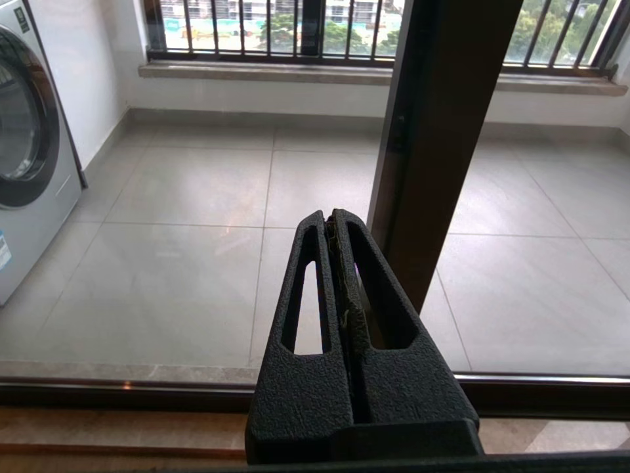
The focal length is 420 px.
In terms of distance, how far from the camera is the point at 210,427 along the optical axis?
0.978 m

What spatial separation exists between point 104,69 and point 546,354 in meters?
2.042

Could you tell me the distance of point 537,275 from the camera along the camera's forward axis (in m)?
1.482

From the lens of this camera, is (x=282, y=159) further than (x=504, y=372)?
Yes

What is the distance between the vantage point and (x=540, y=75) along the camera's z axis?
2186 mm

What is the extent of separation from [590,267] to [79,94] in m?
2.014

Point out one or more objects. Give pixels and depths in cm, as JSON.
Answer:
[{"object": "bottom door track", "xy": [136, 395], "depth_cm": 101.1}, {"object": "dark vertical frame post", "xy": [431, 144], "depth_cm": 56.8}]

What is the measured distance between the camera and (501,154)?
2.092 meters

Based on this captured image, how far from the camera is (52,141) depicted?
4.424 ft

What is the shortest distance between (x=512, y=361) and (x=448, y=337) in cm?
18.0

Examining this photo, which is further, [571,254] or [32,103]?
[571,254]

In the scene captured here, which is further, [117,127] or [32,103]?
[117,127]

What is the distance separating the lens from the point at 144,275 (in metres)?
1.353

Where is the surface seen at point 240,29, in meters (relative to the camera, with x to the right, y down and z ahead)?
(-0.382, -1.036, 2.112)

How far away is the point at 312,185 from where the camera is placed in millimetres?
1817

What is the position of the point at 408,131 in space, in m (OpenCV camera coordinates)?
(0.121, -0.139, 0.572)

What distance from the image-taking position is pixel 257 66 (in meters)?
2.087

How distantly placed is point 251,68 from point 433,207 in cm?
170.5
